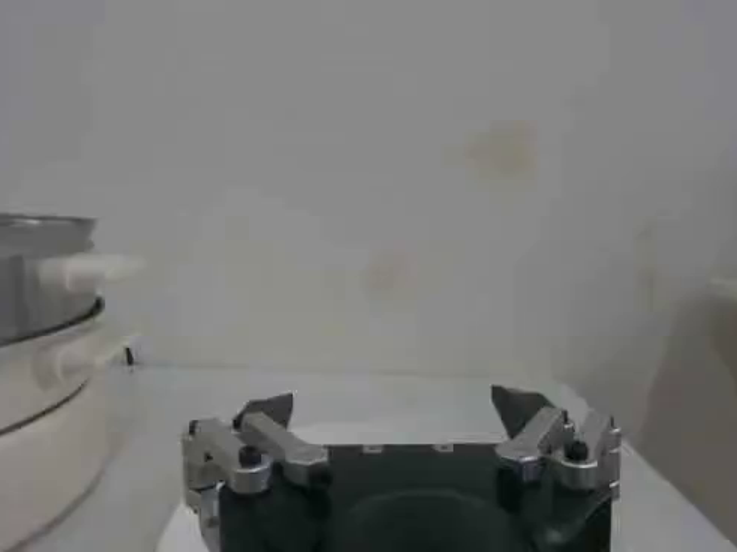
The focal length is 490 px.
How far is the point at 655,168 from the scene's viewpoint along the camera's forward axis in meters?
0.656

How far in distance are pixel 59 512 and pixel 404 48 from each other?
0.612 m

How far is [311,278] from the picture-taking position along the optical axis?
2.242ft

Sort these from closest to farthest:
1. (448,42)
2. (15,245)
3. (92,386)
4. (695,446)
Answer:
1. (15,245)
2. (92,386)
3. (448,42)
4. (695,446)

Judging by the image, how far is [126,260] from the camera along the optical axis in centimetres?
38.6

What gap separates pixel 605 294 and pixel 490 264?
17.1cm

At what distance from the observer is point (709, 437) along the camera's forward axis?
2.338ft

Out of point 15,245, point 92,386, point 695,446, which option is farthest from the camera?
point 695,446

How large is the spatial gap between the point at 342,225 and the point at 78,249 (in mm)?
360

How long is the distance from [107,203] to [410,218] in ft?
1.386

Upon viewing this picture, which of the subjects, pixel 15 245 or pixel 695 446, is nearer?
pixel 15 245

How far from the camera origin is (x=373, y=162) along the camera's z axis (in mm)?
659

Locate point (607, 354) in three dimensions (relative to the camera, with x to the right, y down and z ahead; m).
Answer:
(0.343, 0.113, 0.696)

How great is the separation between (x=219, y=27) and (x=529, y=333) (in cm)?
58.9

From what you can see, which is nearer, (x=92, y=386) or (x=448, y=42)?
(x=92, y=386)

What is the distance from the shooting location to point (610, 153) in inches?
25.70

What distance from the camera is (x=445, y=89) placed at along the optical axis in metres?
0.642

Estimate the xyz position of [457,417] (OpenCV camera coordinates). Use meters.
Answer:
(0.103, 0.165, 0.565)

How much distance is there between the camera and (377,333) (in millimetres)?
693

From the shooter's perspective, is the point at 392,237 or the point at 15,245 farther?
the point at 392,237

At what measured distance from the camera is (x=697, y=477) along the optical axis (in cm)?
71.9

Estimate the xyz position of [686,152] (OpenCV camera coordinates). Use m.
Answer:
(0.430, -0.167, 0.652)

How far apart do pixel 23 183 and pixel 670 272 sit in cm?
91.4
